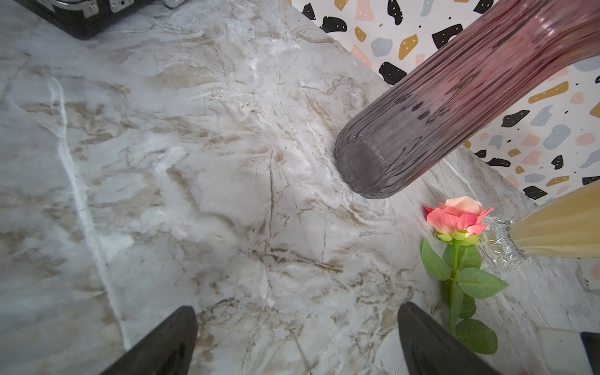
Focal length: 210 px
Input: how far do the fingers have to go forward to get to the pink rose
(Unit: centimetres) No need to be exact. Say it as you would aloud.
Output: Eighteen centimetres
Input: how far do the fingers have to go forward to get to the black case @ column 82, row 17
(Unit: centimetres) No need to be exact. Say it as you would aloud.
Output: Fifteen centimetres
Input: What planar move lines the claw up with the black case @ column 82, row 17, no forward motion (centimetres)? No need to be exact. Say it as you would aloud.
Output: Left seventeen centimetres / up thirteen centimetres
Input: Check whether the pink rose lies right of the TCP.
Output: Yes
